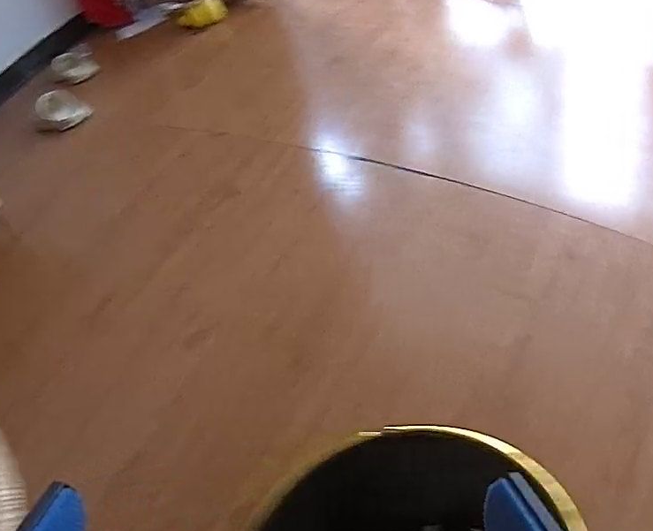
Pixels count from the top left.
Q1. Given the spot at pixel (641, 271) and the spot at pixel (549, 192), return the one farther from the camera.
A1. The spot at pixel (549, 192).

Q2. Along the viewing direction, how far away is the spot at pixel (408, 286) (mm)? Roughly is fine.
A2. 774 millimetres.

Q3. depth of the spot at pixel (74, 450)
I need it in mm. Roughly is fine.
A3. 702 millimetres.

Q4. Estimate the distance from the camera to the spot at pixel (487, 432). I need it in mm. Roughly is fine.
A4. 608 millimetres.

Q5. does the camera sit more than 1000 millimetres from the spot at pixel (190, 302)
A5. No.

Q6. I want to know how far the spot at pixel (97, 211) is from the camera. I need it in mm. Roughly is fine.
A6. 1077 millimetres.

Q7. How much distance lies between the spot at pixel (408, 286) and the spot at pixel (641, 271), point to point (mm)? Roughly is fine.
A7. 356 millimetres.

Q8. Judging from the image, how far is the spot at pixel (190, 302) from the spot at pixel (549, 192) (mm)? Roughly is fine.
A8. 610 millimetres.

